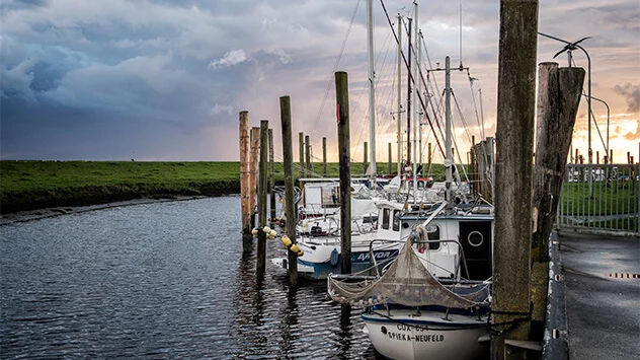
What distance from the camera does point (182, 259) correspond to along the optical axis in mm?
32531

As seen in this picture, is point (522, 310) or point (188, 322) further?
point (188, 322)

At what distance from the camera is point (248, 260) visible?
31391 mm

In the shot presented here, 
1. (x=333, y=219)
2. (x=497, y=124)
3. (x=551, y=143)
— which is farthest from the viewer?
(x=333, y=219)

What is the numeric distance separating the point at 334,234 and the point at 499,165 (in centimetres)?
1753

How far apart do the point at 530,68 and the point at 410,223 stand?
407 inches

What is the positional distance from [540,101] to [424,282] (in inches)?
275

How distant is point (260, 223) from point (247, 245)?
4490 mm

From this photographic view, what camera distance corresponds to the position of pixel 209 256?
33.6m

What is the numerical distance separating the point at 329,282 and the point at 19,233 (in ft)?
114

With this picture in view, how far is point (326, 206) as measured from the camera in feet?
119

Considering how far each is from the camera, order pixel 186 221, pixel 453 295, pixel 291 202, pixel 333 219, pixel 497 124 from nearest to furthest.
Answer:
pixel 497 124 < pixel 453 295 < pixel 291 202 < pixel 333 219 < pixel 186 221

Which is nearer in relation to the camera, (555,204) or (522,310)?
(522,310)

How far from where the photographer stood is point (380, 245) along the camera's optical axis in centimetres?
2262

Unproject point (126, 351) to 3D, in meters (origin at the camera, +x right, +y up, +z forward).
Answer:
(-4.74, -4.18, 16.58)

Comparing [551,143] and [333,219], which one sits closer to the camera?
[551,143]

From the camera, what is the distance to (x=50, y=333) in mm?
18250

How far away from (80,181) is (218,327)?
6405 cm

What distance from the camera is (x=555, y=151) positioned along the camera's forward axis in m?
16.3

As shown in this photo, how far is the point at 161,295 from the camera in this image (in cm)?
2342

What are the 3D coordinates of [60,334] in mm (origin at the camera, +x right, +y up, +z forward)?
(-6944, -4115, 18141)

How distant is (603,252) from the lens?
17.7 metres

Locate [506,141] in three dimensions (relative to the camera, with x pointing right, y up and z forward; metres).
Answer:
(2.49, 0.51, 9.03)
